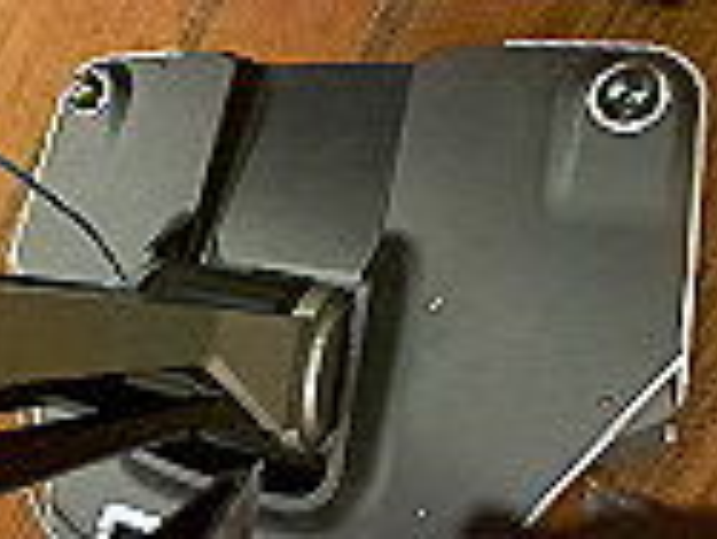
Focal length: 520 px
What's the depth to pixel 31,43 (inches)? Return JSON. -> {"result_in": 38.6}
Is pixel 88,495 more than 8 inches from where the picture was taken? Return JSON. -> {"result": true}
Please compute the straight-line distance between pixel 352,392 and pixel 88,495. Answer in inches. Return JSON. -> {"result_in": 11.9}
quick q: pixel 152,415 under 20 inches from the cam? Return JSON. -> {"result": true}
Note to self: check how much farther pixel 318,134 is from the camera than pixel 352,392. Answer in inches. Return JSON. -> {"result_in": 4.6}
